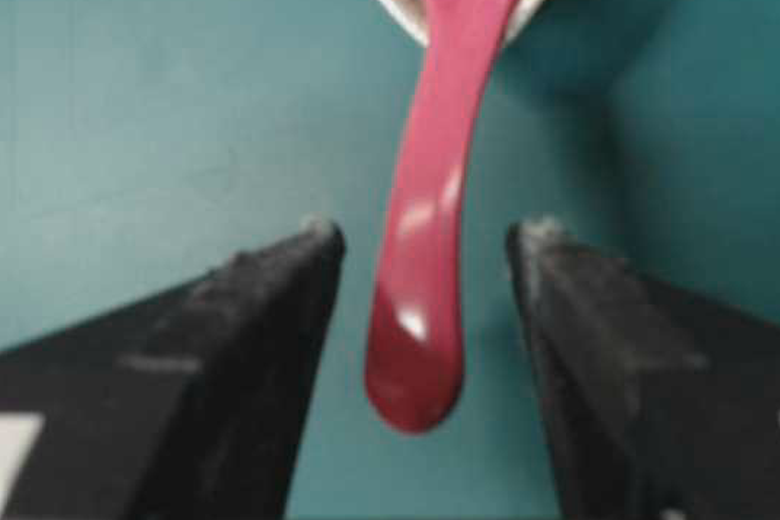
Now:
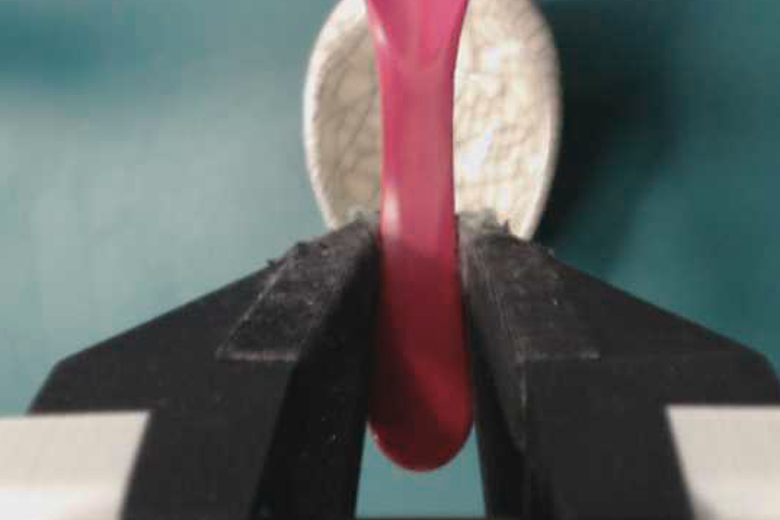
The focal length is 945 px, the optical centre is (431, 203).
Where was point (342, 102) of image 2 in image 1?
out of view
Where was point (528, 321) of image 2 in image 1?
on the gripper
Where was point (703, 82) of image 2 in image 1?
out of view
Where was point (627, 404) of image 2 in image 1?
on the gripper
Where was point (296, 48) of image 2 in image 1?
out of view
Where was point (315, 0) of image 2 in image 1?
out of view
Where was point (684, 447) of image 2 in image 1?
on the gripper
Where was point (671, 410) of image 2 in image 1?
on the gripper
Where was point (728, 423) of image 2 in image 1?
on the gripper
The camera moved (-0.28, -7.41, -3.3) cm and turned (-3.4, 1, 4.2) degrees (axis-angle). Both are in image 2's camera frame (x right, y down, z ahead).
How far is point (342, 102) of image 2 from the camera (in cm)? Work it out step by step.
Match in image 1: out of view, so can't triangulate
Estimated depth ≈ 23.5 cm
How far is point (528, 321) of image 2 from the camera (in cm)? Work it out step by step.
Match in image 1: it moves with the camera, so can't triangulate
Estimated depth ≈ 10.3 cm
